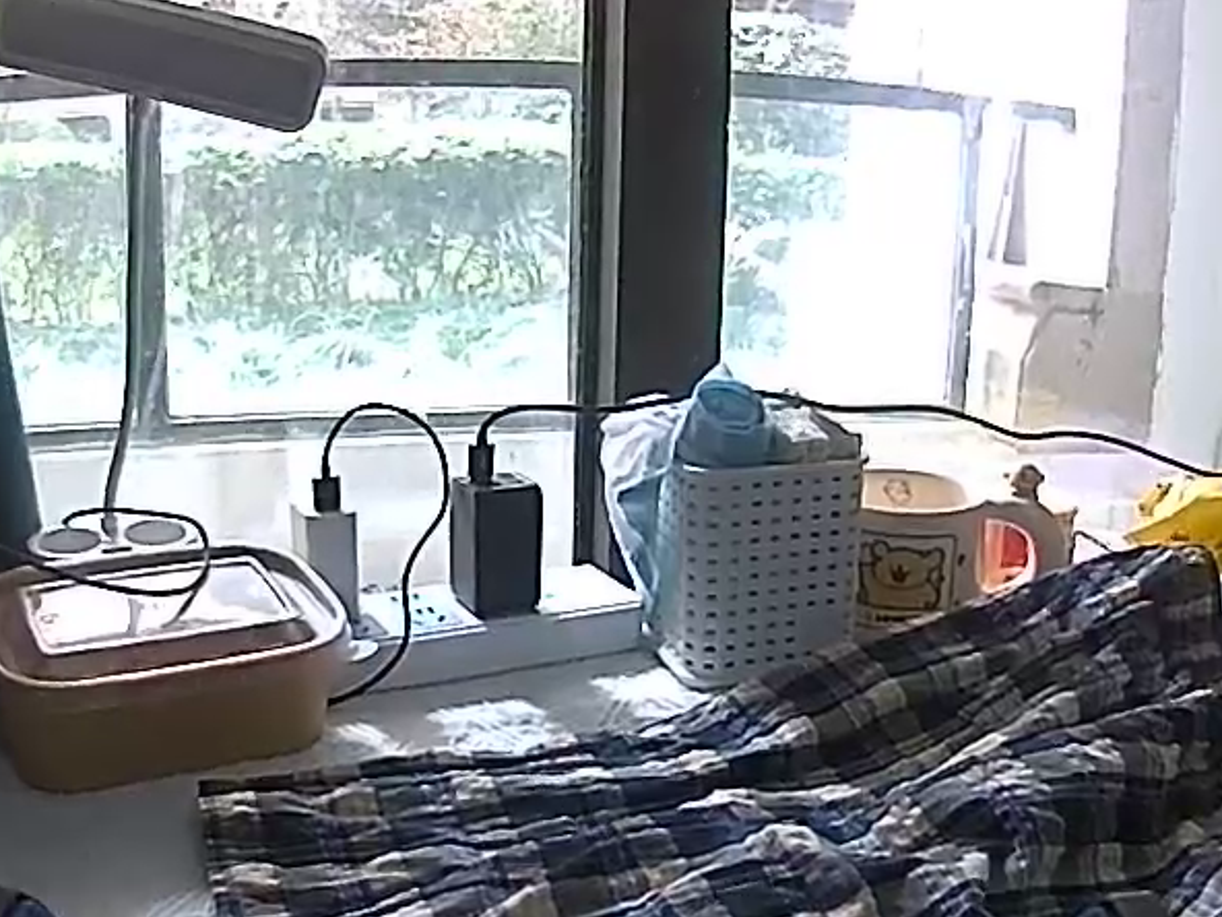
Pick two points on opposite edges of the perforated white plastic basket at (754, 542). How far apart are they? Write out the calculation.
True span ≈ 10.2 cm
Edges: (658, 548), (856, 558)
Span in pixels = √((856 - 658)² + (558 - 548)²) = 198 px
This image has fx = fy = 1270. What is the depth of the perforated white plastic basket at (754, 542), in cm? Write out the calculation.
Depth = focal length × true span / span in pixels = 1270 × 10.2 / 198 = 65.4 cm
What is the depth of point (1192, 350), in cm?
224.2
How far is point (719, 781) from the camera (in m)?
0.52
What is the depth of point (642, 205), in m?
0.70
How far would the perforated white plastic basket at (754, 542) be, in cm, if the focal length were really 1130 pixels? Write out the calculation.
Depth = focal length × true span / span in pixels = 1130 × 10.2 / 198 = 58.2 cm
